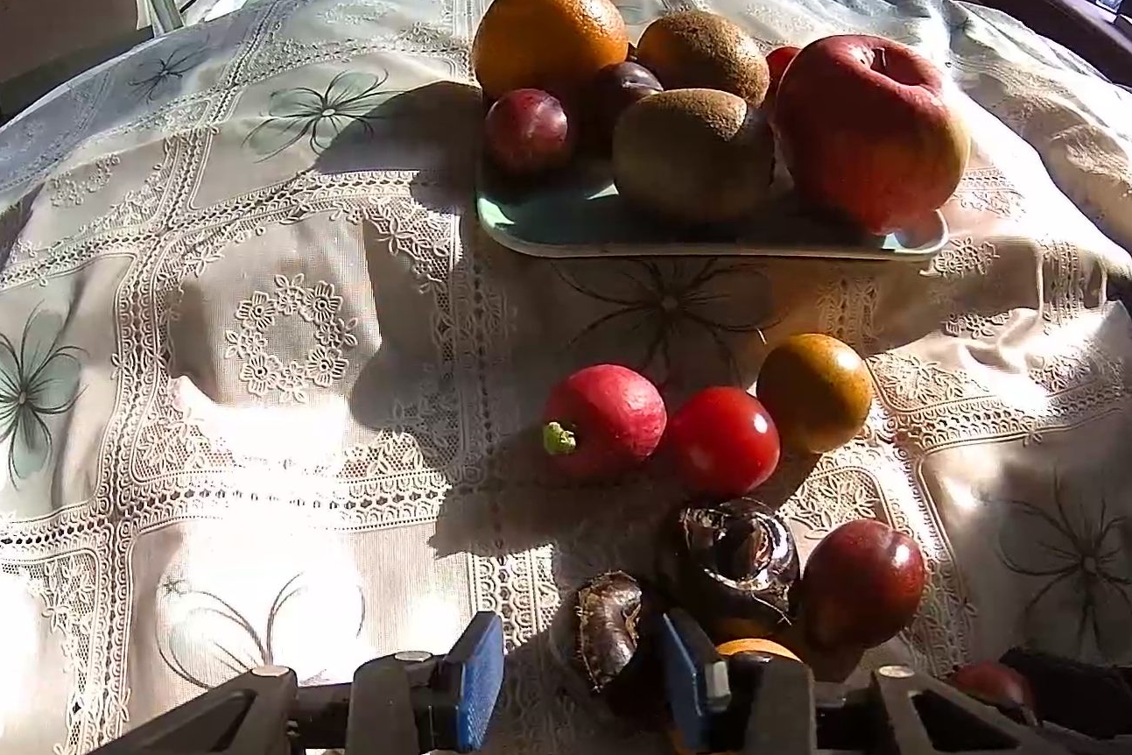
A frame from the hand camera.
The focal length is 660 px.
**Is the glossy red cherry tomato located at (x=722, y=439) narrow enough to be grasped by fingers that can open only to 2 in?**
Yes.

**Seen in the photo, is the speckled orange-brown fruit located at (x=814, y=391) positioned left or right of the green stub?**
Right.

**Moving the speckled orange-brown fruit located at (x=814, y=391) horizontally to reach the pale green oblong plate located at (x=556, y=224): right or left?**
Left.

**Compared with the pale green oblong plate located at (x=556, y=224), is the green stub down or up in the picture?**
Down.

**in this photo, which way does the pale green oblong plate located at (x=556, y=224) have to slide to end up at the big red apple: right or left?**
Right.

